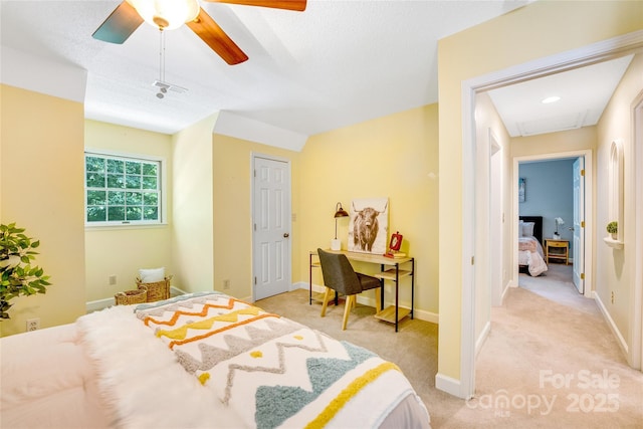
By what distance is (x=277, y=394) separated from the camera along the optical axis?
2.80 feet

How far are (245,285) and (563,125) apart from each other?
4.81 meters

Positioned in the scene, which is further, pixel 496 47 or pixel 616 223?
pixel 616 223

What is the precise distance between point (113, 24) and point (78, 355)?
1544mm

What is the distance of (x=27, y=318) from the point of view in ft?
6.89

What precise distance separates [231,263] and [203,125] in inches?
71.3

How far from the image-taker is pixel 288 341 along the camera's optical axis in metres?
1.19

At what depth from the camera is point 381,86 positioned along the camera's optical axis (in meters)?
2.61

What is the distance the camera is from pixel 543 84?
2502 mm

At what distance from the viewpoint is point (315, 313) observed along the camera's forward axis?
3221 millimetres

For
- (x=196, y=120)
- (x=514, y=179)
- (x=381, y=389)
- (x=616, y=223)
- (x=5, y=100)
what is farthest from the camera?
(x=514, y=179)

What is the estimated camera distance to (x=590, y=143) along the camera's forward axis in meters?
3.71

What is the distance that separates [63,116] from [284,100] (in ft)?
6.40

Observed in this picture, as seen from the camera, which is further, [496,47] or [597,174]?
[597,174]

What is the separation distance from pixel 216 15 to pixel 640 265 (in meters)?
3.38

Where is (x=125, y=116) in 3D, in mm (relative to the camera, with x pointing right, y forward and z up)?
(-2410, 3275, 1208)

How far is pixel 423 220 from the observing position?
10.1ft

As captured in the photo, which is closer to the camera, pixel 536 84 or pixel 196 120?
pixel 536 84

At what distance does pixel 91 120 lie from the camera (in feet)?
11.1

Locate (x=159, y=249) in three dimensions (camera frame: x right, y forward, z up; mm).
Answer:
(-2382, 3918, -516)

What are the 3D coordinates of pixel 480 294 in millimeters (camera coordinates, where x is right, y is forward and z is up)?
(1465, 2455, -739)

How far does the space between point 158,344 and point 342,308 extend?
2481mm

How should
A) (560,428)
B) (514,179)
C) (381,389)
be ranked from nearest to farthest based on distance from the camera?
(381,389)
(560,428)
(514,179)
